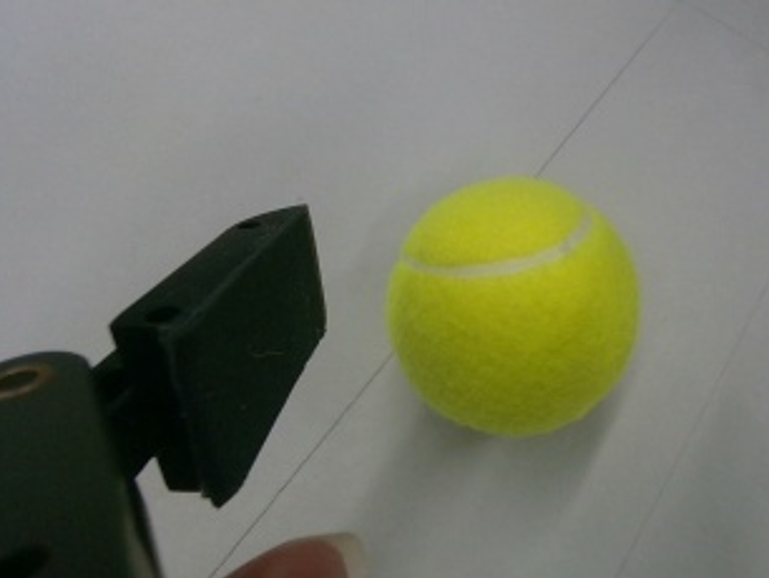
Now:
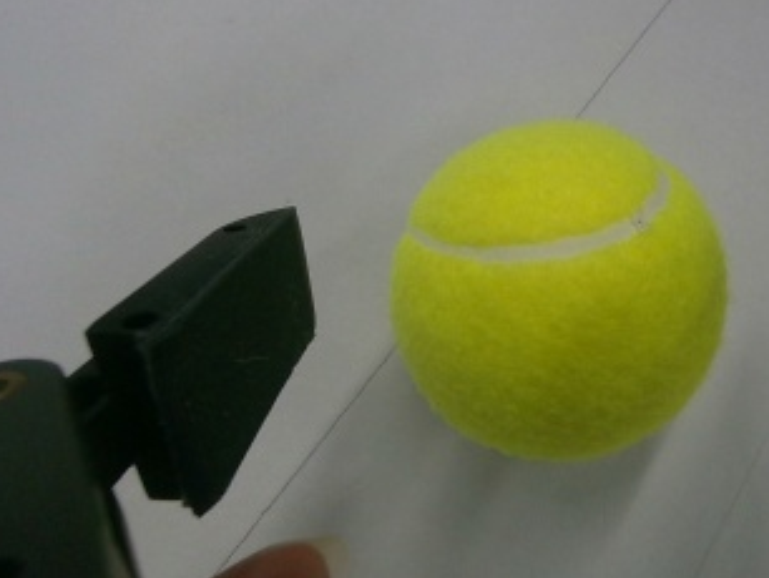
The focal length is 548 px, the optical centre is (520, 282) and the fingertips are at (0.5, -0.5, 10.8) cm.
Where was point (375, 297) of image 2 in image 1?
[373, 317]
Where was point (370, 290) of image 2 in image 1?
[369, 311]
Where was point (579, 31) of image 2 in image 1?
[539, 105]
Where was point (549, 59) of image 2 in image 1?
[514, 127]
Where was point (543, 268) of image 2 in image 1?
[496, 280]
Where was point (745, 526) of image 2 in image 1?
[677, 500]
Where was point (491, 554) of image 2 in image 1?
[466, 523]
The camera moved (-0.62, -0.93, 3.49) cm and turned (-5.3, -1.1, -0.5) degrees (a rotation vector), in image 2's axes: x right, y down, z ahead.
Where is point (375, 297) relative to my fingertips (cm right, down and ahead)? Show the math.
Match in image 1: (373, 317)
Lens distortion: small
Without the rotation = (373, 317) rotated by (5.3, 1.1, 0.5) degrees = (384, 265)
Parallax in y = 265 - 297 = -32 px
Pixels from centre = 265 - 282 = -17 px
Depth = (focal length * move down - pixels from centre * move ahead) / parallax = (548 * (-0.93) - (-17) * 3.49) / (-32) = (-509.64 - (-59.33)) / (-32) = -450.31 / (-32) = 14.1 cm
Right of the camera = (x - centre x) * depth / focal length = (375 - 520) * 14.1 / 548 = -3.7 cm
Down from the camera = (y - centre y) * depth / focal length = (297 - 282) * 14.1 / 548 = 0.4 cm
Offset = (right, down, depth) - fingertips = (-3.7, 0.4, 14.1) - (0.5, -0.5, 10.8) = (-4.2, 0.9, 3.3) cm
If I closed now, would that point be between the fingertips? no
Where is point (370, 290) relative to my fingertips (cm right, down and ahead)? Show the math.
Match in image 1: (369, 311)
Lens distortion: small
Without the rotation = (369, 311) rotated by (5.3, 1.1, 0.5) degrees = (380, 259)
Parallax in y = 259 - 290 = -31 px
Pixels from centre = 259 - 282 = -23 px
Depth = (focal length * move down - pixels from centre * move ahead) / parallax = (548 * (-0.93) - (-23) * 3.49) / (-31) = (-509.64 - (-80.27)) / (-31) = -429.37 / (-31) = 13.9 cm
Right of the camera = (x - centre x) * depth / focal length = (370 - 520) * 13.9 / 548 = -3.8 cm
Down from the camera = (y - centre y) * depth / focal length = (290 - 282) * 13.9 / 548 = 0.2 cm
Offset = (right, down, depth) - fingertips = (-3.8, 0.2, 13.9) - (0.5, -0.5, 10.8) = (-4.3, 0.7, 3.1) cm
If I closed now, would that point be between the fingertips? no
